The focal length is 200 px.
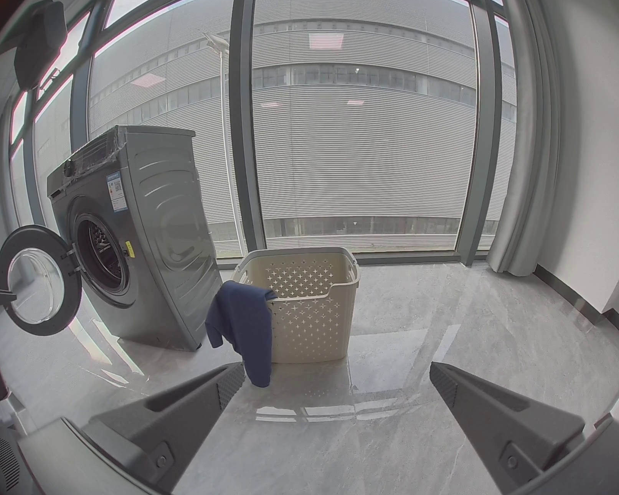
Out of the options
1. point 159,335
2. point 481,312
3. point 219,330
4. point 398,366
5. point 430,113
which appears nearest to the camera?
point 219,330

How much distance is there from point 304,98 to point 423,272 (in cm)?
128.6

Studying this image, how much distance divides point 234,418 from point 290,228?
3.514 ft

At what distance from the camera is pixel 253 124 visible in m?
1.055

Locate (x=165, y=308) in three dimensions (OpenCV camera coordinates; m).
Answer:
(-0.504, 0.199, 0.596)

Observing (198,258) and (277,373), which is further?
(198,258)

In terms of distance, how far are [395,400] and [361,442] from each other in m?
0.172

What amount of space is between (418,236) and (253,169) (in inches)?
46.47

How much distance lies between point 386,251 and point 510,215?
89.1 centimetres

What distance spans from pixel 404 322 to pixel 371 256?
0.601 m

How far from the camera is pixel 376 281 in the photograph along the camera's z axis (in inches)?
43.89

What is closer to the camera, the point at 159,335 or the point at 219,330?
the point at 219,330

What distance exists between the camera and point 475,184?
104.6 cm

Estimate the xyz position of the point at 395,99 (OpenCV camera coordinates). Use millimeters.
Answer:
(479, -882, 956)

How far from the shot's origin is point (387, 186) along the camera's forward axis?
1175 millimetres

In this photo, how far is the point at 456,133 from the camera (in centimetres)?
99.3

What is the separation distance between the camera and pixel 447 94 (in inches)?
35.25

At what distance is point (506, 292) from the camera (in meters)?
0.856

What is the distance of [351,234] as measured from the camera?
1.317m

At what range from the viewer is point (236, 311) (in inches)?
19.65

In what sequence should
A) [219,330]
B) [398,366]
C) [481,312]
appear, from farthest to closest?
[481,312] → [398,366] → [219,330]

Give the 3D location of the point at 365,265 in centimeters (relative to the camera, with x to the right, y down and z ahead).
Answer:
(38.0, 11.9, 130.5)

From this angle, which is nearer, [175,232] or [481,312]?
[175,232]
